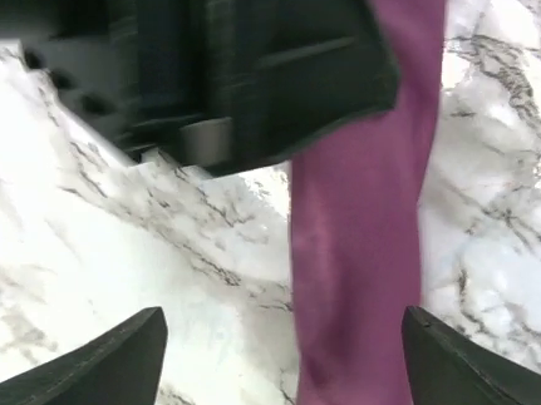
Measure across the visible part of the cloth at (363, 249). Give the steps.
Real size ≈ 4.8 cm
Opposite edges: (291, 244), (420, 254)
Size in the image = √((420 - 291)² + (254 - 244)²) = 129 px
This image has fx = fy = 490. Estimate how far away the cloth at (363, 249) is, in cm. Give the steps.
Depth = focal length × real size / size in the image = 490 × 4.8 / 129 = 18.2 cm
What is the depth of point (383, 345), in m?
0.184
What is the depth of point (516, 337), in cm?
19.3
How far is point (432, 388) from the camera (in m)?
0.117
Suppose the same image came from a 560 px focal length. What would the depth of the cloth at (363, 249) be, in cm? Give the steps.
Depth = focal length × real size / size in the image = 560 × 4.8 / 129 = 20.8 cm
